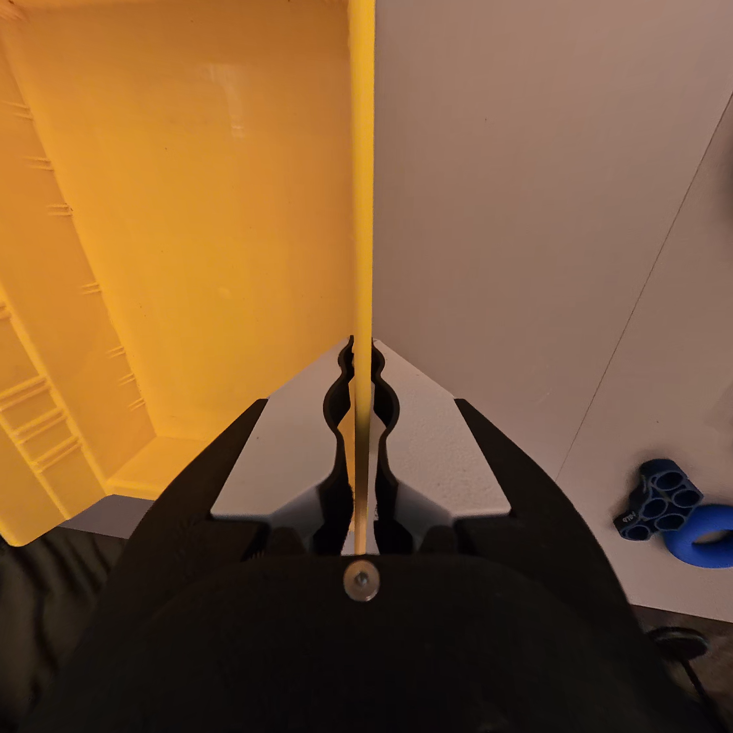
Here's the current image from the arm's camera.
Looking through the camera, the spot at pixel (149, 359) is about 231 mm away.
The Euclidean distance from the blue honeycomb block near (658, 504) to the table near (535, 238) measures 257 mm.
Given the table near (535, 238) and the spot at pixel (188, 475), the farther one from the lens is the table near (535, 238).
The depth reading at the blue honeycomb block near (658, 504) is 256 mm.
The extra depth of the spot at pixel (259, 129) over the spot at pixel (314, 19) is 22 mm.
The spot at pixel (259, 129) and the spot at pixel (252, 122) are 4 mm apart.
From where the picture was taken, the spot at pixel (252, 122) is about 156 mm away.
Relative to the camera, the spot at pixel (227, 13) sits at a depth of 138 mm.
